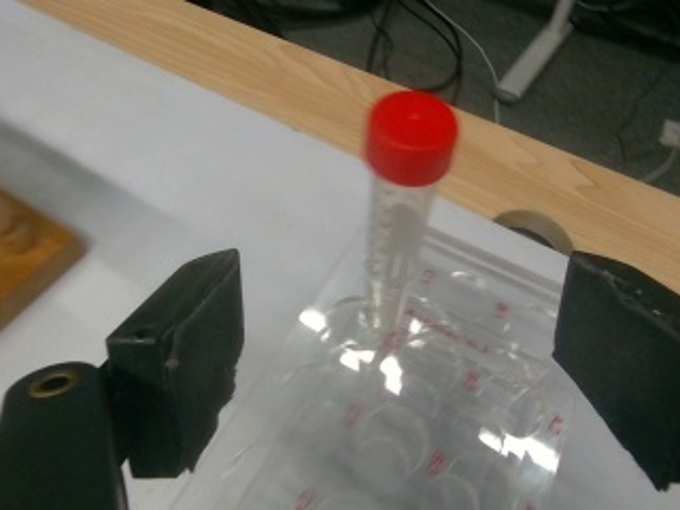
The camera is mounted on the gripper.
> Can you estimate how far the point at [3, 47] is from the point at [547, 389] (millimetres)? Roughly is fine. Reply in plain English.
Approximately 406 mm.
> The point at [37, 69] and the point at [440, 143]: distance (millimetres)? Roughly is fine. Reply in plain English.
I'd say 331 mm.
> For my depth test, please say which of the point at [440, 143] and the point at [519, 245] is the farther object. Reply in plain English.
Probably the point at [519, 245].
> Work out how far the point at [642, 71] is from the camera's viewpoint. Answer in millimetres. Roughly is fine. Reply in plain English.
Roughly 1320 mm from the viewpoint.
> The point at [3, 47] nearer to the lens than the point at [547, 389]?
No
